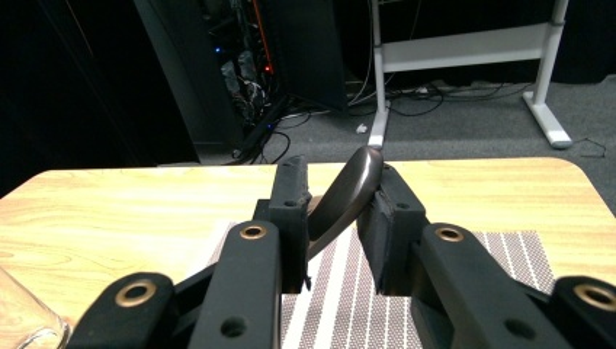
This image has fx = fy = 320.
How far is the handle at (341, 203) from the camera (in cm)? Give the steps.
Actual span ≈ 1.2 cm
Edges: (325, 192), (358, 215)
Apparent span = √((358 − 325)² + (215 − 192)²) = 40 px
Distance from the camera = focal length × actual span / apparent span = 320 × 1.2 / 40 = 9.6 cm
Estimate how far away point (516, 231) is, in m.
0.263
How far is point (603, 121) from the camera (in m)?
1.358
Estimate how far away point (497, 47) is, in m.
1.440
